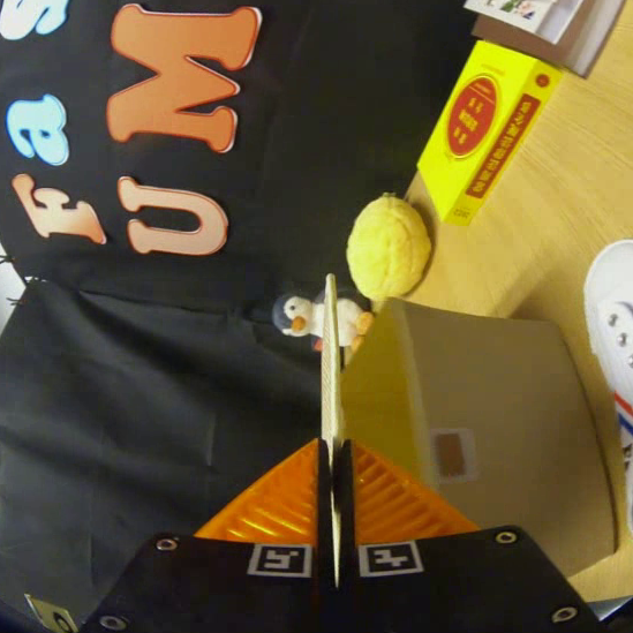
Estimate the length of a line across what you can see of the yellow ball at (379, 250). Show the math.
True span ≈ 14.4 cm
Edges: (347, 263), (428, 232)
Span in pixels = √((428 − 347)² + (263 − 232)²) = 87 px
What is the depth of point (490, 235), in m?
0.448
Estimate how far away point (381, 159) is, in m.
0.807
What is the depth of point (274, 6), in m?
0.503
